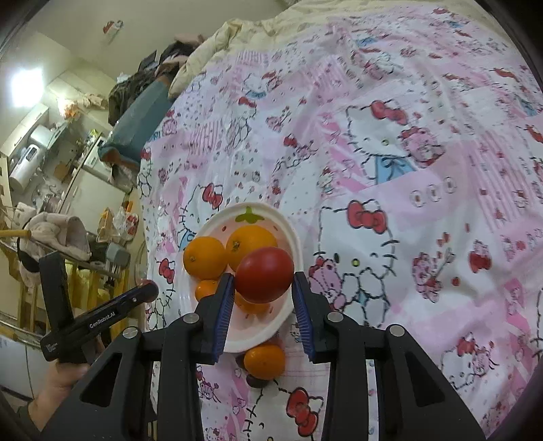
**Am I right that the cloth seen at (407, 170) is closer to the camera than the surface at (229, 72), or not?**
yes

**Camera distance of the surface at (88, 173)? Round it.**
around 182 centimeters

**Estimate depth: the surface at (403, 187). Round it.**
around 18 centimeters

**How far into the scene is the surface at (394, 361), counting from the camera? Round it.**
around 5 centimeters

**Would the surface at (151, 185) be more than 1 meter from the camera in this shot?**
no

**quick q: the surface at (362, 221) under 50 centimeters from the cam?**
yes

